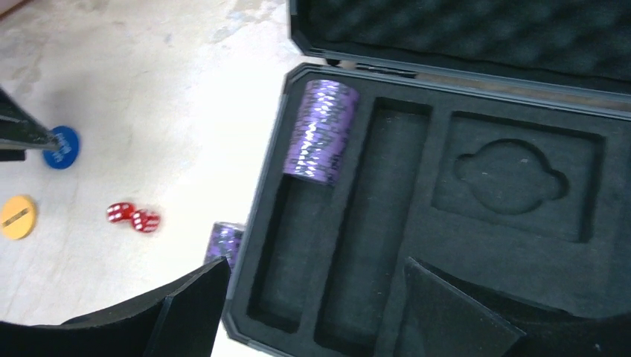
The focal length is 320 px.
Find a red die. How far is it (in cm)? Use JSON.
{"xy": [145, 219], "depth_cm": 29.9}
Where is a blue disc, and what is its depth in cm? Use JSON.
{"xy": [59, 159], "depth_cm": 34.6}
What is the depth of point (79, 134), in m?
0.35
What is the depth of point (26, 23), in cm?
38.6
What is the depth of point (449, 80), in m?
0.22
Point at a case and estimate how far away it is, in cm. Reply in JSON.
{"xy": [454, 256], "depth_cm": 20.2}
